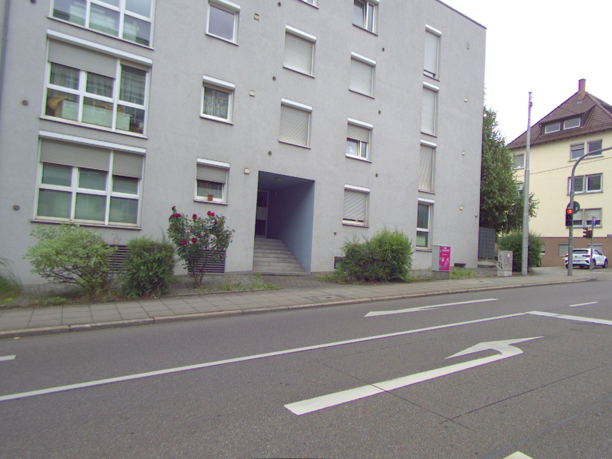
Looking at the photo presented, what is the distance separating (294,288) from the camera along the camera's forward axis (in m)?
10.8

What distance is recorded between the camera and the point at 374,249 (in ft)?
43.3

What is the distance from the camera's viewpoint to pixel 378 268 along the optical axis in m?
13.3

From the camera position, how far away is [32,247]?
8353mm

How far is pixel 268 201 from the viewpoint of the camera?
59.6 ft

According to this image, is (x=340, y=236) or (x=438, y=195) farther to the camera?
(x=438, y=195)

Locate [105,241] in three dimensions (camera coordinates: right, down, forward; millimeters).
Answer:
(-4832, 290, 8916)

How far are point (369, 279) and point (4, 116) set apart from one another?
1160 centimetres

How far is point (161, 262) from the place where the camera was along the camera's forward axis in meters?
9.35

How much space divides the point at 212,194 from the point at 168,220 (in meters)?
2.63

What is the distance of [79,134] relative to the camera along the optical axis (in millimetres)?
10612

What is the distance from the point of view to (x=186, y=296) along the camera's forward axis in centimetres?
922

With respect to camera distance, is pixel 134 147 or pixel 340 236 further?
pixel 340 236

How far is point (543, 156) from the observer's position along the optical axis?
3694 cm

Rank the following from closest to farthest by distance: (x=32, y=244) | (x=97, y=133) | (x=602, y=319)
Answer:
(x=602, y=319)
(x=32, y=244)
(x=97, y=133)

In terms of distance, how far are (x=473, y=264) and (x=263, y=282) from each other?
44.5 feet

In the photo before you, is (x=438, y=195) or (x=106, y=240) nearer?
(x=106, y=240)

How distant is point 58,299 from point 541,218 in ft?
131

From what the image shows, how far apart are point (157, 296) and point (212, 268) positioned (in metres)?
3.73

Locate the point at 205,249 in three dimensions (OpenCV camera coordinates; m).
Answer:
(-3.40, 0.67, 12.66)

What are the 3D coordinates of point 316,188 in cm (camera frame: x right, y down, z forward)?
(41, -157, 1509)

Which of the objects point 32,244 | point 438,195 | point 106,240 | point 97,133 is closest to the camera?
point 32,244

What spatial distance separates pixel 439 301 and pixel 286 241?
809cm
